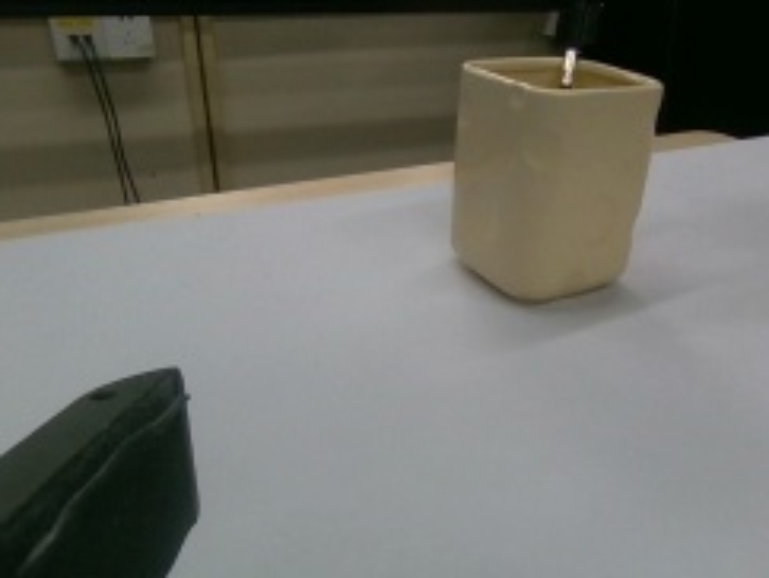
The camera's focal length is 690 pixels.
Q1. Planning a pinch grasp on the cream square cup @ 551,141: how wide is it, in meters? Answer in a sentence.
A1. A grasp on the cream square cup @ 551,141 requires a jaw opening of about 0.10 m.

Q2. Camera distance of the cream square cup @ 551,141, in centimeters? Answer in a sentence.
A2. The cream square cup @ 551,141 lies at roughly 31 cm from the camera.

